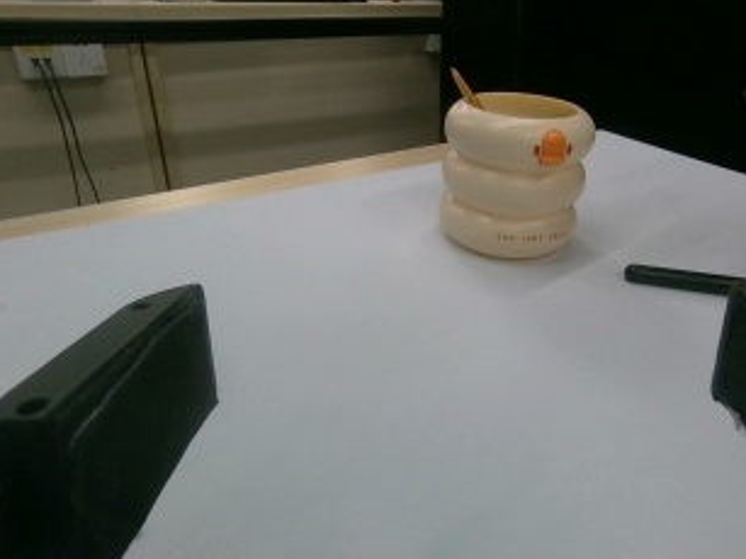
the cup @ (523,139) width (real) (centimeters): 9.6
